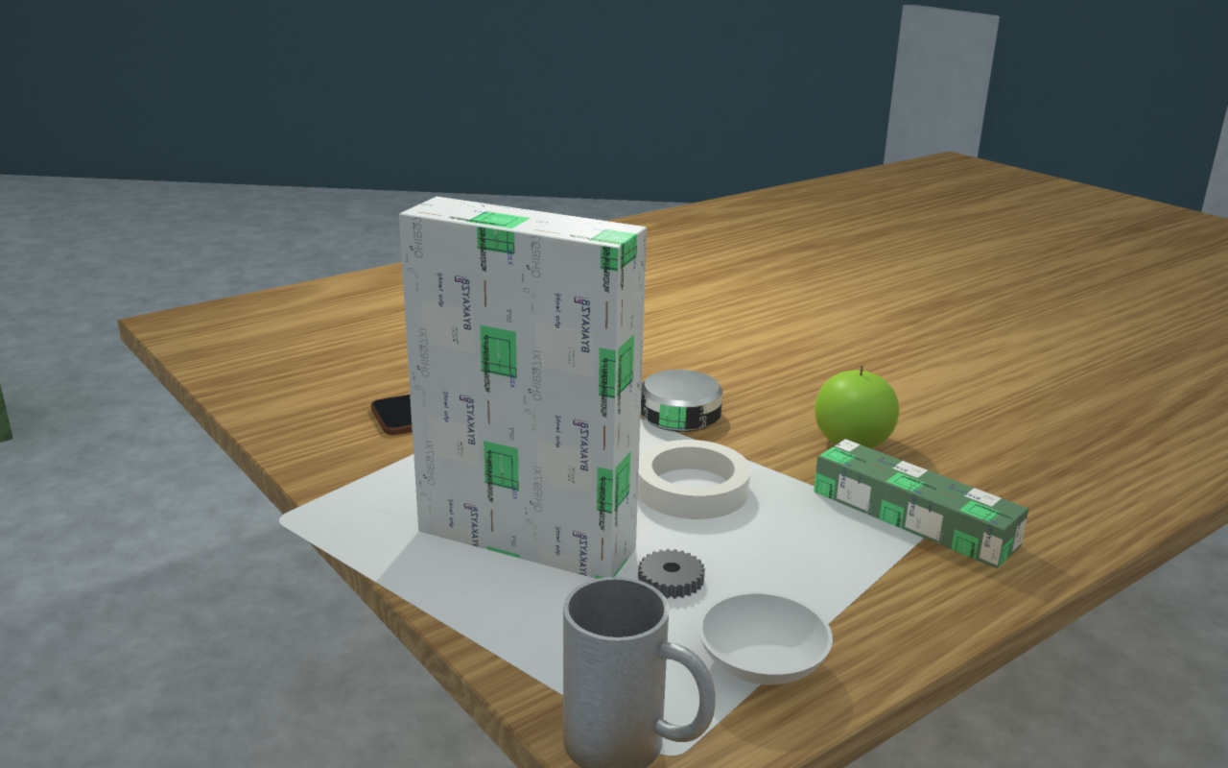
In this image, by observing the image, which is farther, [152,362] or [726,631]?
[152,362]

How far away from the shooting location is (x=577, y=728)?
70.8 centimetres

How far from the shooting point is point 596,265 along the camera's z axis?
0.795m

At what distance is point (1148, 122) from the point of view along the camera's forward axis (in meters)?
3.908

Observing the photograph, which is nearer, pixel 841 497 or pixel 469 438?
pixel 469 438

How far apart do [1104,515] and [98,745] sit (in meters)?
1.355

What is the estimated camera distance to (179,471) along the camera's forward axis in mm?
2282

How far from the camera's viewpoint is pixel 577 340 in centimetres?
82.6

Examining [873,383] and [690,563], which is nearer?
[690,563]

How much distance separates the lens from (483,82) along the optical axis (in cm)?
402.8

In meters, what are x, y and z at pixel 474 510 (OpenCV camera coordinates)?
(-0.115, 0.104, 0.929)

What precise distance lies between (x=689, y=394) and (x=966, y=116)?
9.631 ft

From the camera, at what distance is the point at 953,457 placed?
110.6 centimetres

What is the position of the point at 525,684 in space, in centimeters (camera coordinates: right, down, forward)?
(-6.2, 21.1, 78.9)

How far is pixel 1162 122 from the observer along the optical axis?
3.904 m

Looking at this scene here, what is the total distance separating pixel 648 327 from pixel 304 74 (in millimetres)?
3094

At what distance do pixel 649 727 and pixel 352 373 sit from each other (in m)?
0.672
